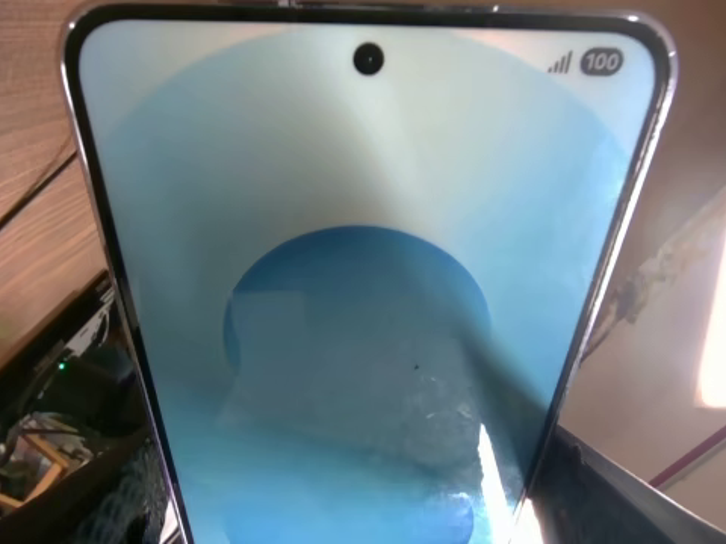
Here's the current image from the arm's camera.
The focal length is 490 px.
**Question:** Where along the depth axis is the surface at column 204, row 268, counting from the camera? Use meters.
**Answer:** It's roughly 0.072 meters from the lens.

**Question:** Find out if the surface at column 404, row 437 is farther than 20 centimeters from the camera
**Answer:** no

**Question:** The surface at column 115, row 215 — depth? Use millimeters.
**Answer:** Looks like 67 millimeters.

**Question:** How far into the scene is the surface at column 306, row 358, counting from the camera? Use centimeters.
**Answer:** Roughly 8.0 centimeters from the viewpoint.

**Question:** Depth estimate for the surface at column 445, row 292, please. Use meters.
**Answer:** Looks like 0.074 meters.

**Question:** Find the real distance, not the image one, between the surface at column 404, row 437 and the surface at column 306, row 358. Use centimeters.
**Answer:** I get 2.3 centimeters.

